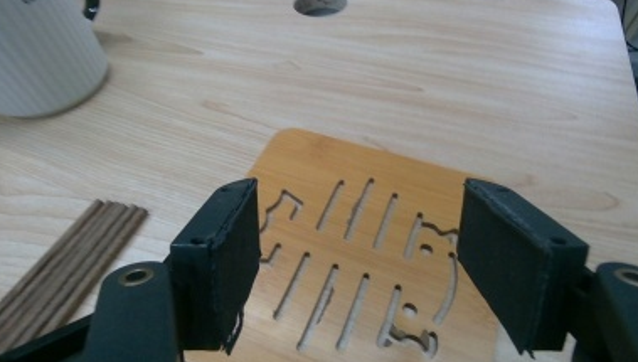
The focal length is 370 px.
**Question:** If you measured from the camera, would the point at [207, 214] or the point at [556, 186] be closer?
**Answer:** The point at [207, 214]

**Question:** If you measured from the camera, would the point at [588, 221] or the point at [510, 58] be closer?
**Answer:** The point at [588, 221]

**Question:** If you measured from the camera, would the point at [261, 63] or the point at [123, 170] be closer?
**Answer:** The point at [123, 170]

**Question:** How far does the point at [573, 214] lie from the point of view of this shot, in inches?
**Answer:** 7.2 inches

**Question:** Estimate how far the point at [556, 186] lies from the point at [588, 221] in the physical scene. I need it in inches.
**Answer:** 0.9 inches

